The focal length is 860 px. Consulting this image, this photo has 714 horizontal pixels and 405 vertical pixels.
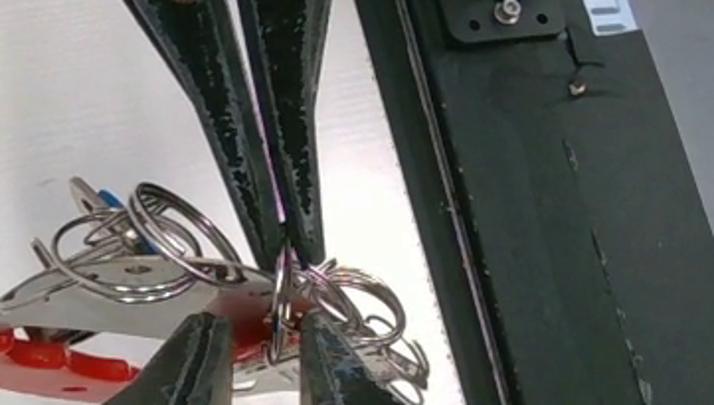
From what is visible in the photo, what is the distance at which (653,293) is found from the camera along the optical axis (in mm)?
445

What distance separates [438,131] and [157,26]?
13.16 inches

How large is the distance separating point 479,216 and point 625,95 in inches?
4.50

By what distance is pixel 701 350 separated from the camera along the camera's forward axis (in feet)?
1.449

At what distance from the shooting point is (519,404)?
411 millimetres

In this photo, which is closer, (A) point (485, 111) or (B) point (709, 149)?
(A) point (485, 111)

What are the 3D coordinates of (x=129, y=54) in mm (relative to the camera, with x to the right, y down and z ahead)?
(-111, -72, 409)

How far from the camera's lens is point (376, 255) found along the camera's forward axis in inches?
16.22

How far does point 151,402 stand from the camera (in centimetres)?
9.8

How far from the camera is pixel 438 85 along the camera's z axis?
454mm

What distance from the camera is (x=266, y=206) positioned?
14.3 centimetres

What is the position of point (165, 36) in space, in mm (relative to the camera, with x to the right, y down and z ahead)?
(-29, -25, 126)

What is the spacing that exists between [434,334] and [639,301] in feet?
0.363

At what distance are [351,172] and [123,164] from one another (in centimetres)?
10.9

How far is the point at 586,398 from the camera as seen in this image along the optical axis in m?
0.418

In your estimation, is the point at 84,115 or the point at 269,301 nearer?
the point at 269,301

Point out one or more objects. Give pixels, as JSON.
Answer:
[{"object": "keyring", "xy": [165, 265]}, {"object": "red band", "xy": [18, 346]}]

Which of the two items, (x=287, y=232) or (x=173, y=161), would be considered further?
(x=173, y=161)
